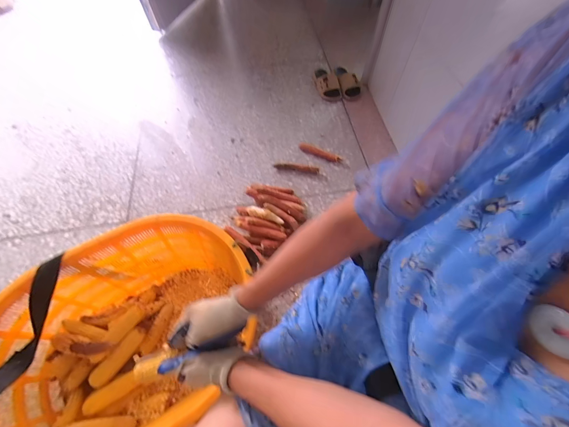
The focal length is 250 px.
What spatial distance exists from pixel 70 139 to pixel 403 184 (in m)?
1.622

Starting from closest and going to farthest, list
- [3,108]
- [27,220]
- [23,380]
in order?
[23,380]
[27,220]
[3,108]

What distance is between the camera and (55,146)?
1.262 metres

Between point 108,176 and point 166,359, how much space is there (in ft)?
3.471

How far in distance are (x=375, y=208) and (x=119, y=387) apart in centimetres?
82.4

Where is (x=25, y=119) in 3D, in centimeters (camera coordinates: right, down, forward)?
(-148.5, -53.9, 142.7)

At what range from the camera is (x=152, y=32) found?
1812 millimetres

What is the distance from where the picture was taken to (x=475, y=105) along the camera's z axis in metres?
0.189

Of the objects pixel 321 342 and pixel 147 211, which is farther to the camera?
pixel 147 211

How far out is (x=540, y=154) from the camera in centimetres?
14.8

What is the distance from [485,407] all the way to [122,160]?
1.442m

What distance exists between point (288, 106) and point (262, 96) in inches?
8.18

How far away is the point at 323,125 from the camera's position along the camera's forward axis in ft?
4.323

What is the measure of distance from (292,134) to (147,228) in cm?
86.6

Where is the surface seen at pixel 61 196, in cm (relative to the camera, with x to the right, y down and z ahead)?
(-100.4, -7.6, 111.9)

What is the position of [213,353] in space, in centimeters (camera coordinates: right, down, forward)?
(-10.9, 21.4, 38.2)

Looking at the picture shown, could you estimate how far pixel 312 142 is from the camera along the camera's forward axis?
47.82 inches

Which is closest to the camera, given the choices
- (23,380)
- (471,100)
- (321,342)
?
(471,100)

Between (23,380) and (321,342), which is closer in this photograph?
(321,342)

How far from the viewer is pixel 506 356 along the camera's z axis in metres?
0.162

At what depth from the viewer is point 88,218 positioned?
105.2cm

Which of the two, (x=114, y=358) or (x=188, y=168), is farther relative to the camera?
(x=188, y=168)

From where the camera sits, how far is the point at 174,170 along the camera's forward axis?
1173 mm
